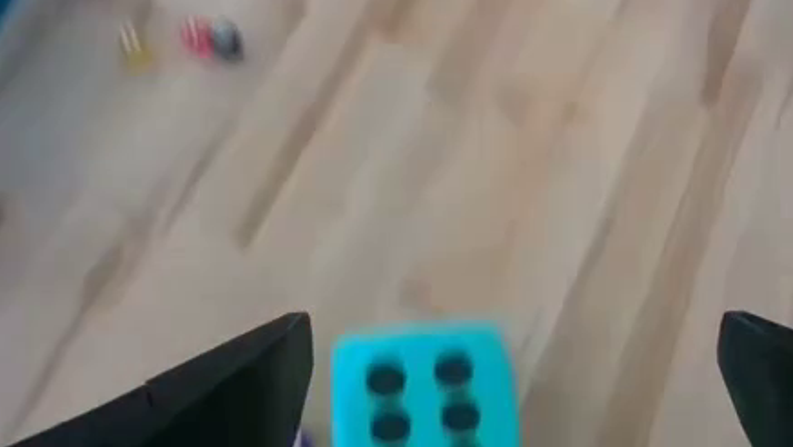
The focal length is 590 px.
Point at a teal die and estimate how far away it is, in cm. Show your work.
Pixel: (427, 442)
Edge pixels: (333, 427), (516, 418)
Size in the image = √((516 - 333)² + (427 - 418)²) = 183 px
Physical size ≈ 7.7 cm
Distance from the camera = focal length × physical size / size in the image = 590 × 7.7 / 183 = 24.8 cm
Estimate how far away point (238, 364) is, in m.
0.08
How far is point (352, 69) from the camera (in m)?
0.37
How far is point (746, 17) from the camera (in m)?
0.42
